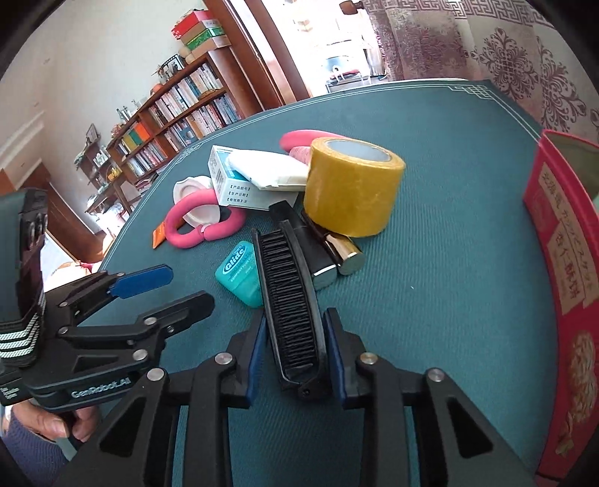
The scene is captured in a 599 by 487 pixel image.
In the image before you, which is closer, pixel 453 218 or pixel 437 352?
pixel 437 352

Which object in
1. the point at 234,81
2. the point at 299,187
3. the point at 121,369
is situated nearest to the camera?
the point at 121,369

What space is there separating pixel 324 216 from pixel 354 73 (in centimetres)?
308.7

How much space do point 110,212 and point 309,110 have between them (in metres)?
3.264

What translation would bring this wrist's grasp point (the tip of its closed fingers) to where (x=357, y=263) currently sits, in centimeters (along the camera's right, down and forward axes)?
(3.7, -3.3, 0.8)

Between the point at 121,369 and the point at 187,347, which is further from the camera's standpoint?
the point at 187,347

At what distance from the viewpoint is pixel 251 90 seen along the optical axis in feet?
3.774

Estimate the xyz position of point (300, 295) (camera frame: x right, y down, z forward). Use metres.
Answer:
(0.003, 0.019, 0.113)

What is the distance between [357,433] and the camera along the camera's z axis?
0.085 meters

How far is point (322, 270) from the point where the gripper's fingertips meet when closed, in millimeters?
32

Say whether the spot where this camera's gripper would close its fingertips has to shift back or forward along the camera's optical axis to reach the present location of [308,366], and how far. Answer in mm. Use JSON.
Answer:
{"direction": "back", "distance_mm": 32}

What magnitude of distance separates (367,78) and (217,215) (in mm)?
3401

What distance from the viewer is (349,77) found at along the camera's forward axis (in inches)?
85.51

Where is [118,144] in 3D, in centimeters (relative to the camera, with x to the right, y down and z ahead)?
(-169.2, -108.1, 151.3)

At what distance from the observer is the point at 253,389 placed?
68mm

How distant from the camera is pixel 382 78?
2.736 m

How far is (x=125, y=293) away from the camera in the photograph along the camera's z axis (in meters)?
0.149

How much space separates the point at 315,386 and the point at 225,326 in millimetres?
89

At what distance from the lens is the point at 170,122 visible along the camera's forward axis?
1.246 meters

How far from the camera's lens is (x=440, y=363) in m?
0.090

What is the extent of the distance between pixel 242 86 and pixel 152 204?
1.143 metres

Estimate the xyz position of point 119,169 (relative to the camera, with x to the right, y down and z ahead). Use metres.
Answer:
(-1.771, -0.881, 1.700)

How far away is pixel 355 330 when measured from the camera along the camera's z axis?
0.120 metres

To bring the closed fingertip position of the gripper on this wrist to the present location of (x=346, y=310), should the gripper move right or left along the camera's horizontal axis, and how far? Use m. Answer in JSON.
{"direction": "right", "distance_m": 0.029}

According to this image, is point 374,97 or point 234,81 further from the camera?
point 234,81

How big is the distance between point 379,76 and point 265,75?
312.6 centimetres

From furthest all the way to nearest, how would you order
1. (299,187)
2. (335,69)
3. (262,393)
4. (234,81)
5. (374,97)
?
(335,69) → (234,81) → (374,97) → (299,187) → (262,393)
